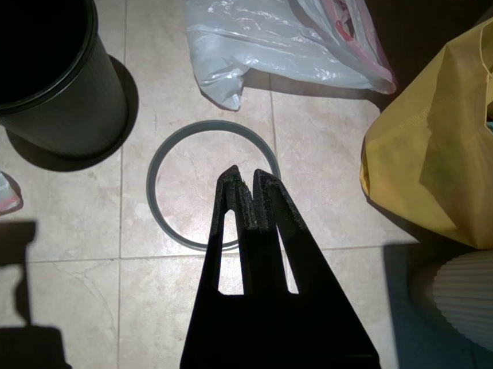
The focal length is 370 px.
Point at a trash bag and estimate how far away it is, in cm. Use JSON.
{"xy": [293, 32], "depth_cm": 70.2}
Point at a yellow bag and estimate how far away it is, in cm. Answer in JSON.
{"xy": [441, 174], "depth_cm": 54.2}
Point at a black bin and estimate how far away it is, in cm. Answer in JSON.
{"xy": [13, 63], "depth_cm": 66.5}
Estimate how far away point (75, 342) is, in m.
0.65
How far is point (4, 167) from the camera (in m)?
0.73
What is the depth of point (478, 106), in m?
0.41
